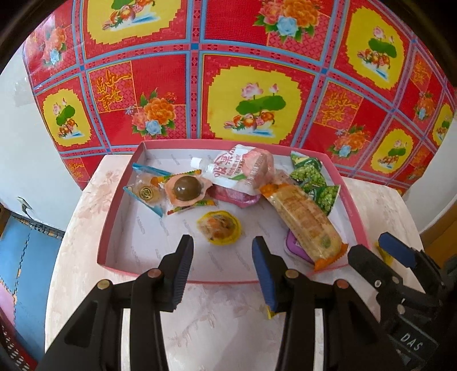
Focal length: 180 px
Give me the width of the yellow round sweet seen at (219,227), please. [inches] 1.3 in
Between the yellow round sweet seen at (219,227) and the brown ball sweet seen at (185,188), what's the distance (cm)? 5.0 cm
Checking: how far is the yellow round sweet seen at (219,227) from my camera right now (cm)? 15.8 cm
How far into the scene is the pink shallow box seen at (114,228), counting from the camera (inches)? 6.1 in
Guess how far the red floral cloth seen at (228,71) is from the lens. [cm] 16.1 cm
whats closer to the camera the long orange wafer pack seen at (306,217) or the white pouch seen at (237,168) the long orange wafer pack
